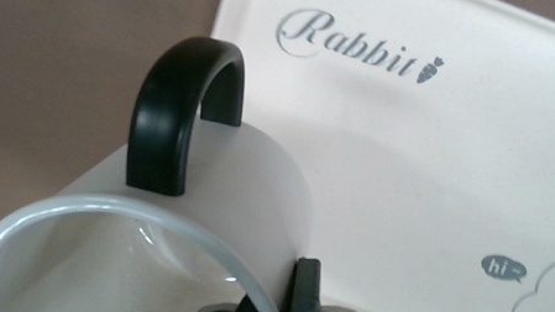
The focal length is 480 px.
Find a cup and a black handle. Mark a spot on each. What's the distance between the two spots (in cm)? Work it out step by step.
Cup: pixel (203, 227), depth ≈ 12.3 cm
Black handle: pixel (203, 70), depth ≈ 13.3 cm
Offset in the image plane ≈ 4.1 cm
Depth offset = 13.3 − 12.3 = 1.0 cm
Straight-line distance = √(offset in the image plane² + depth offset²) = √(4.1² + 1.0²) = 4.2 cm
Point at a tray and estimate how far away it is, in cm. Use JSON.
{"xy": [504, 165], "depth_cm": 26.1}
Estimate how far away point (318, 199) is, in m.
0.276
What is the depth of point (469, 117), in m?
0.254
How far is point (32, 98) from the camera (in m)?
0.275
